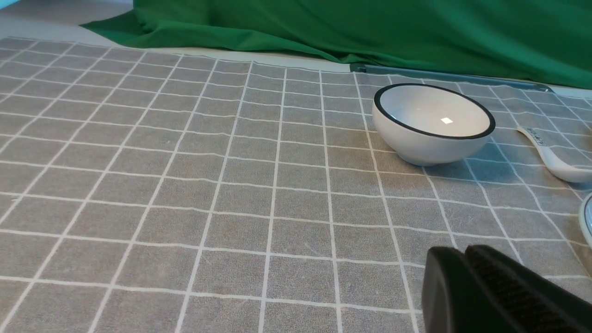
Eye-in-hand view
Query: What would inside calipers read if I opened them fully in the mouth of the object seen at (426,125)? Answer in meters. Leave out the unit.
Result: 0.102
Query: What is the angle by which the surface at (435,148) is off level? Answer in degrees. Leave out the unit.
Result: 67
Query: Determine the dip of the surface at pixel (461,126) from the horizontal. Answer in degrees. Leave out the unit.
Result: 41
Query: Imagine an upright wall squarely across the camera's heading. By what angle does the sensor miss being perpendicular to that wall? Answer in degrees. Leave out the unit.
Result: 55
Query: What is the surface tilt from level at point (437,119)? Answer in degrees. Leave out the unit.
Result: 34
